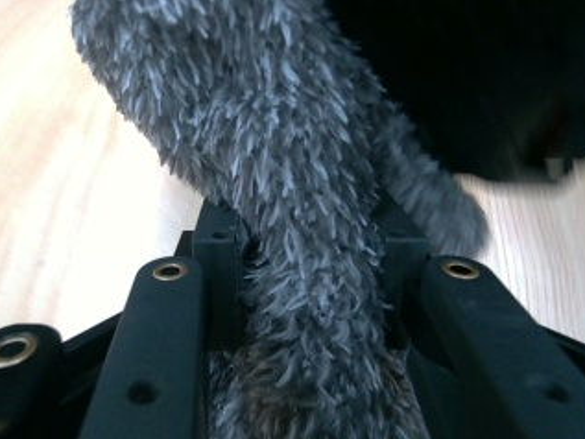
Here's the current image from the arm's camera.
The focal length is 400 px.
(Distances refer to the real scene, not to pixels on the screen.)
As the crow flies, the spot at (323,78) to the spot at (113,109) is 17.1cm.
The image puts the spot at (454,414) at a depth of 6.5cm.
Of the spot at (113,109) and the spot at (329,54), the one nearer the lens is the spot at (329,54).
